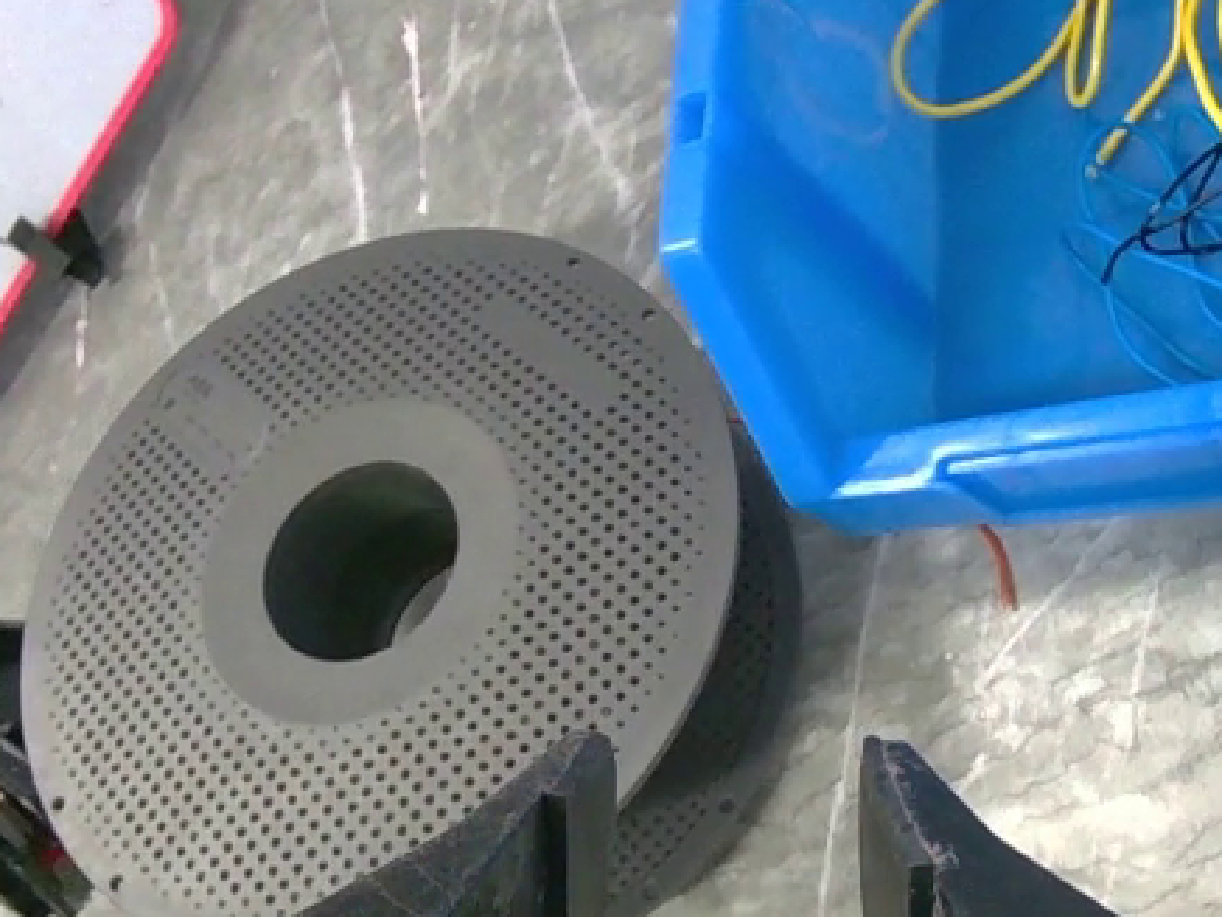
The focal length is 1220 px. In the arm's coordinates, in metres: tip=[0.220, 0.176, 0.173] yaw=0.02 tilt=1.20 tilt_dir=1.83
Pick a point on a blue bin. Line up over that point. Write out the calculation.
Blue bin: at (937, 379)
Spot straight below the gripper: (1119, 857)
Gap right in the picture ≈ -0.039 m
Gap up in the picture ≈ 0.130 m
Picture right, in the arm's axes = (cos(yaw), sin(yaw)) = (cos(0.02), sin(0.02)) = (1.000, 0.020)
Picture up, in the arm's axes = (-sin(yaw), cos(yaw)) = (-0.020, 1.000)
Move = gap right × picture right + gap up × picture up = -0.039 × (1.000, 0.020) + 0.130 × (-0.020, 1.000) = (-0.042, 0.129) m
Target = tip + move = (0.220, 0.176) + (-0.042, 0.129) = (0.178, 0.305) m
Length of the move = √((-0.042)² + 0.129²) = 0.136 m
Already lined up (within 0.02 m)? 0.136 ≥ 0.02, so no
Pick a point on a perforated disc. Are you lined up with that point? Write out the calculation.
Perforated disc: at (390, 556)
Spot straight below the gripper: (1119, 857)
Gap right in the picture ≈ -0.179 m
Gap up in the picture ≈ 0.084 m
Picture right, in the arm's axes = (cos(yaw), sin(yaw)) = (cos(0.02), sin(0.02)) = (1.000, 0.020)
Picture up, in the arm's axes = (-sin(yaw), cos(yaw)) = (-0.020, 1.000)
Move = gap right × picture right + gap up × picture up = -0.179 × (1.000, 0.020) + 0.084 × (-0.020, 1.000) = (-0.181, 0.080) m
Target = tip + move = (0.220, 0.176) + (-0.181, 0.080) = (0.039, 0.256) m
Length of the move = √((-0.181)² + 0.080²) = 0.198 m
Lined up (within 0.02 m)? 0.198 ≥ 0.02, so no
